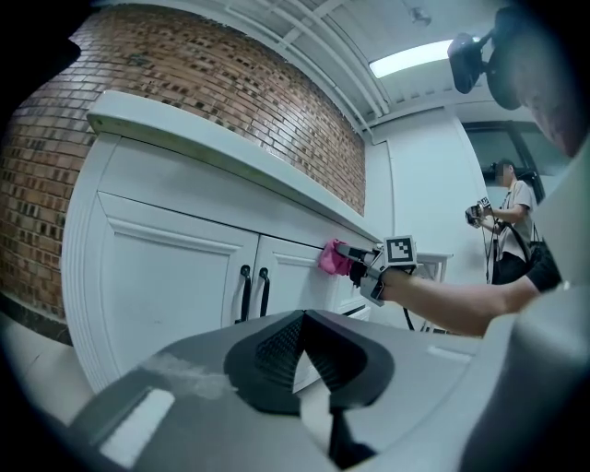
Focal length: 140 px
### Please compare pixel x=364, y=161 and the cloth at x=332, y=259 and say which is nearer to the camera.
The cloth at x=332, y=259.

### For the log: distance between pixel x=272, y=289 and the cloth at x=332, y=259?
0.172 meters.

### Estimate the distance from the camera to pixel x=289, y=148.
0.885 meters.

